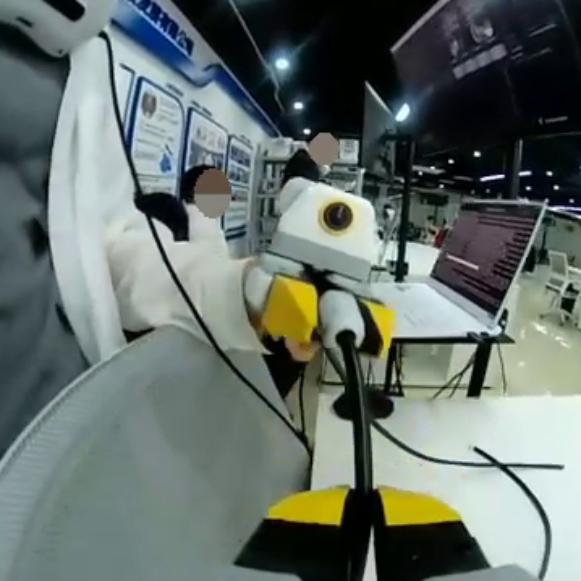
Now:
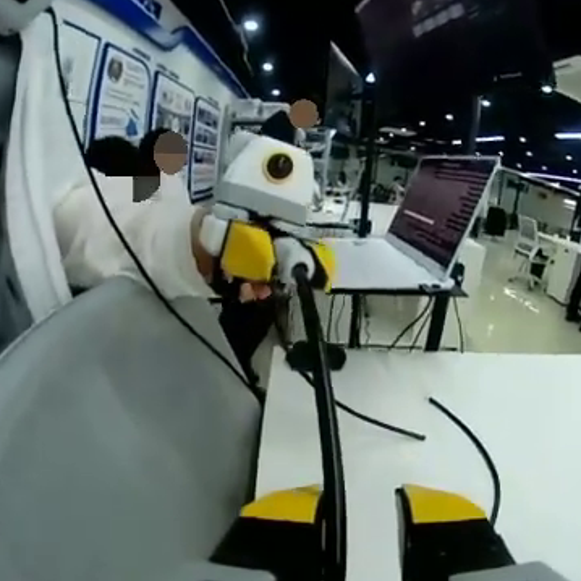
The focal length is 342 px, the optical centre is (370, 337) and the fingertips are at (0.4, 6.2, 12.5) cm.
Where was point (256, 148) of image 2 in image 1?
[312, 196]
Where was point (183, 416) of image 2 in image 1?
[237, 470]
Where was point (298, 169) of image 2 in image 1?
[358, 219]
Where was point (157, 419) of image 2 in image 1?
[212, 474]
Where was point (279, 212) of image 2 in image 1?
[336, 266]
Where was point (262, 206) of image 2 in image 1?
[319, 259]
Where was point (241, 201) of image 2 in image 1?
[296, 253]
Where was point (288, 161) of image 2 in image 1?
[348, 210]
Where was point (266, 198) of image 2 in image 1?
[323, 251]
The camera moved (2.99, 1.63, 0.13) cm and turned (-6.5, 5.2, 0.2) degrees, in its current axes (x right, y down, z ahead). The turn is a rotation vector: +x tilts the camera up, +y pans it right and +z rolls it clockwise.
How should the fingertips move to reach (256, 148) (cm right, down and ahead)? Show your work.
In image 1: (312, 196)
Lens distortion: too large to triangulate
Depth by eye ≈ 21.8 cm
Right of the camera ≈ -8.5 cm
Down from the camera ≈ -14.2 cm
Offset = (right, down, depth) − fingertips = (-8.5, -14.2, 21.8) − (0.4, 6.2, 12.5) = (-8.9, -20.4, 9.3) cm
Between the fingers? no
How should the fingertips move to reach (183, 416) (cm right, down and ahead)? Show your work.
In image 1: (237, 470)
Lens distortion: too large to triangulate
Depth by eye ≈ 29.0 cm
Right of the camera ≈ -18.1 cm
Down from the camera ≈ 7.7 cm
Offset = (right, down, depth) − fingertips = (-18.1, 7.7, 29.0) − (0.4, 6.2, 12.5) = (-18.5, 1.5, 16.5) cm
Between the fingers? no
